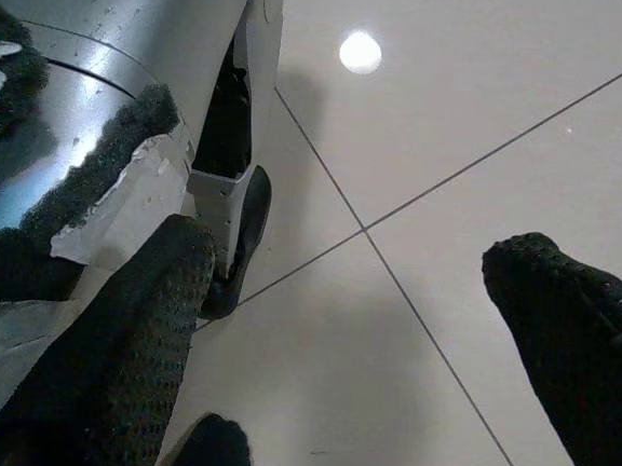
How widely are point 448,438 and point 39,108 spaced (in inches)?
22.08

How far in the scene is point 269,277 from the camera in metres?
0.559

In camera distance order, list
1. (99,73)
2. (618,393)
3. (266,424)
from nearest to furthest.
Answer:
(618,393), (99,73), (266,424)

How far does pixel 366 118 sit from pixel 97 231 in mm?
522

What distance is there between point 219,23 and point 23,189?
0.393ft

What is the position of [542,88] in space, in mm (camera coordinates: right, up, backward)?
(329, 204, -607)

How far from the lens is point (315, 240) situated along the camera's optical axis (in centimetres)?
56.7

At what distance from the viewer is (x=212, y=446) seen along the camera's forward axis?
0.512m

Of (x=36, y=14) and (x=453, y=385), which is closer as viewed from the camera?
(x=36, y=14)

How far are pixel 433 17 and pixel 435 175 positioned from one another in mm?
235

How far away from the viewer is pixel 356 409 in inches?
21.14

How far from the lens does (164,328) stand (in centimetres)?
7.4

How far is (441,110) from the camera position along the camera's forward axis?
0.596 meters

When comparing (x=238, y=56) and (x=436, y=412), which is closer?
(x=238, y=56)

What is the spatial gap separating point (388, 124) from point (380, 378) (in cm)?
33.3

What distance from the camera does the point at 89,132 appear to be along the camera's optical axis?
0.397 feet

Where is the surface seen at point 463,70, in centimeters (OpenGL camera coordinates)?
(21.6, 22.9, -60.6)

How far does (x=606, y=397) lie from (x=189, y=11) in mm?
177

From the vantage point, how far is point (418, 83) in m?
0.600

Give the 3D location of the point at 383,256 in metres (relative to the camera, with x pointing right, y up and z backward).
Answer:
(0.095, -0.031, -0.566)

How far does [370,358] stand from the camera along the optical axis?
54.7 centimetres

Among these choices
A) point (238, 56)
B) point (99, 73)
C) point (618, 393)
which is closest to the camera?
point (618, 393)
